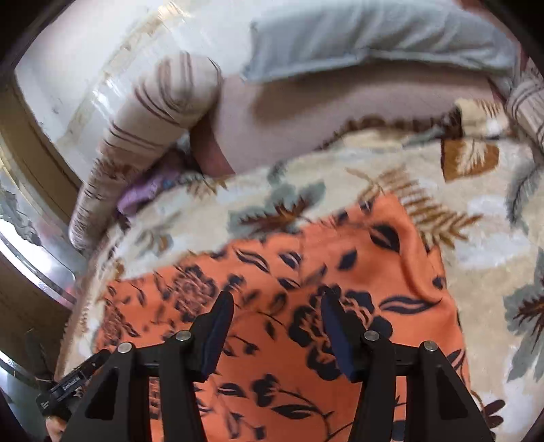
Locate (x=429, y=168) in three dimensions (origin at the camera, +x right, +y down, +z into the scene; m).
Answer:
(0.226, -0.106, 0.234)

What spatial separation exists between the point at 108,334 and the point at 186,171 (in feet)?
1.260

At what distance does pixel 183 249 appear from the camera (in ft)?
1.095

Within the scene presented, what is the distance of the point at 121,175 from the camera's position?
0.333m

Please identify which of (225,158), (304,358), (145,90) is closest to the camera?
(304,358)

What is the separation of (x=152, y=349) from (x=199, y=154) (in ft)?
1.453

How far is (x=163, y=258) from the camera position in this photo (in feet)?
1.118

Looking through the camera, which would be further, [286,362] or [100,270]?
[100,270]

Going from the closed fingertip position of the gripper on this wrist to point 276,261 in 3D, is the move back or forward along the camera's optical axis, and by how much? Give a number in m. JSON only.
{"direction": "forward", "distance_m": 0.074}

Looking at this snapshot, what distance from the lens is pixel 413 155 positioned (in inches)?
9.98

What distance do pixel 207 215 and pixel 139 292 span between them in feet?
0.588

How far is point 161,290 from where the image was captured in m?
0.253

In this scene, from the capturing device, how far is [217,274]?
22.6 cm

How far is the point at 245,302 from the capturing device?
193 millimetres

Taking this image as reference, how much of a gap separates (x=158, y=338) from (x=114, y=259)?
0.336 metres

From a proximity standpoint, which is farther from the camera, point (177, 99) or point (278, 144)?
point (278, 144)

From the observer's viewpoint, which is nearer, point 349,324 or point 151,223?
point 349,324

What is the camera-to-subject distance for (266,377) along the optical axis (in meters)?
0.144

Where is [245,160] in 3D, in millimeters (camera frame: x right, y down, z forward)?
(-60, -156, 389)

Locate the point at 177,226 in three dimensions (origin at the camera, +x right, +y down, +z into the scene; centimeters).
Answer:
(-19.2, -2.7, 37.8)

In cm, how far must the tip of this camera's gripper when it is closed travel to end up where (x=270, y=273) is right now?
7.2

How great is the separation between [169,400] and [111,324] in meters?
0.319

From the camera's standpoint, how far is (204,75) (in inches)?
10.45

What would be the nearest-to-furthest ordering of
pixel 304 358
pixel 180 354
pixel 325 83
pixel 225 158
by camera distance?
pixel 180 354 → pixel 304 358 → pixel 325 83 → pixel 225 158

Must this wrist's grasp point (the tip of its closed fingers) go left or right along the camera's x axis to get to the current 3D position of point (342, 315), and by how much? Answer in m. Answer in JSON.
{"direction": "right", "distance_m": 0.029}

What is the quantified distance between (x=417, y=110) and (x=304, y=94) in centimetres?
19.8

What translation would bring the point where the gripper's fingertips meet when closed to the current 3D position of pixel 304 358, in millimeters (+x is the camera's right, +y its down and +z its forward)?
(21, 56, 14)
